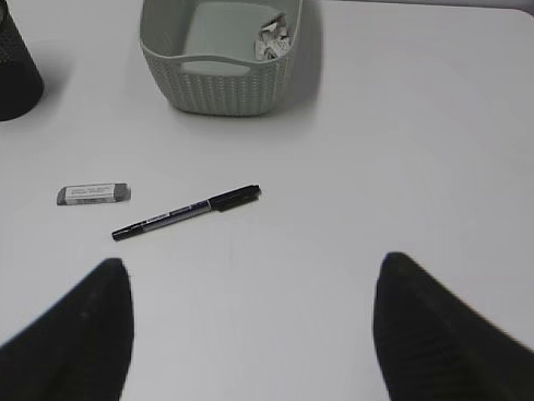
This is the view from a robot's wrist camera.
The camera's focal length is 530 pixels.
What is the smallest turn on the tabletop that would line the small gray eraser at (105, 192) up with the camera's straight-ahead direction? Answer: About 86°
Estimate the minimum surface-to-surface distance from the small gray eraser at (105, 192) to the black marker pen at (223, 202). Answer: About 3 centimetres
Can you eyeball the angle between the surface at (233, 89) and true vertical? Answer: About 9°
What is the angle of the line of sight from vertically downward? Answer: About 31°
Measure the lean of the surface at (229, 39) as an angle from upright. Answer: About 89°
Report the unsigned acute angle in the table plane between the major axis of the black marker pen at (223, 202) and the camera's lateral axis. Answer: About 20°
